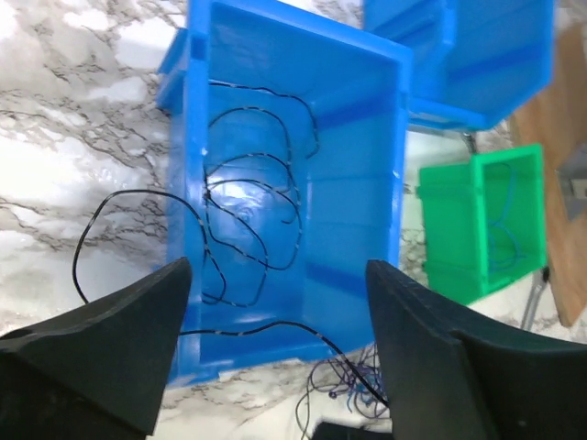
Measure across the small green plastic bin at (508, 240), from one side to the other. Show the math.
Real size ~ 13.3 cm
Edge pixels: (425, 230), (543, 221)
Size in pixels = sqrt((543 - 425)**2 + (230 - 221)**2) = 118 px
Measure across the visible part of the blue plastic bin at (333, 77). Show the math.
Real size ~ 16.8 cm
Edge pixels: (169, 165), (402, 182)
Size in pixels = sqrt((402 - 169)**2 + (182 - 165)**2) = 234 px
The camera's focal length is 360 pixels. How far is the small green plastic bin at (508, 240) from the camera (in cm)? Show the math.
Distance = focal length * real size / size in pixels = 360 * 13.3 / 118 = 40.6 cm
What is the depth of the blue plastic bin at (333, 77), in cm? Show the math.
Distance = focal length * real size / size in pixels = 360 * 16.8 / 234 = 25.8 cm
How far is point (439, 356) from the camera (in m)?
0.080
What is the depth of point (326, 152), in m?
0.318
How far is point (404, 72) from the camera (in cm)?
24.5
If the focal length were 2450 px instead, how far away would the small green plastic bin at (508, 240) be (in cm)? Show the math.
Distance = focal length * real size / size in pixels = 2450 * 13.3 / 118 = 276.1 cm
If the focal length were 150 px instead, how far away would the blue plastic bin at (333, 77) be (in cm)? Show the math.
Distance = focal length * real size / size in pixels = 150 * 16.8 / 234 = 10.8 cm
